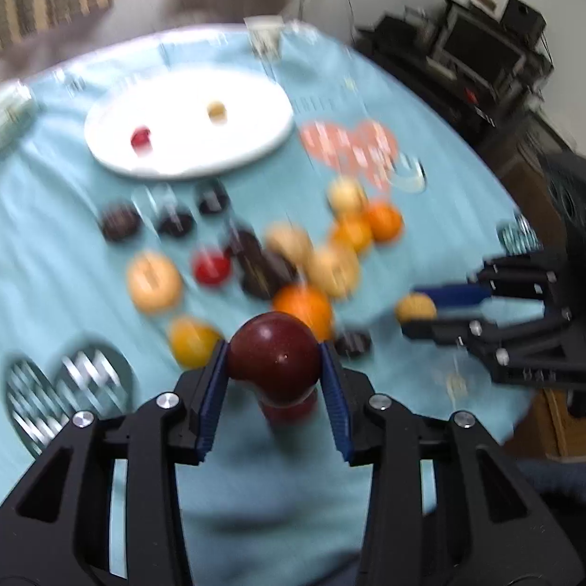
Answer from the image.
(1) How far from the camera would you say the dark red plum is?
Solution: Somewhere near 10.2 cm.
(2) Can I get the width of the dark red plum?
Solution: I'd put it at 3.7 cm.
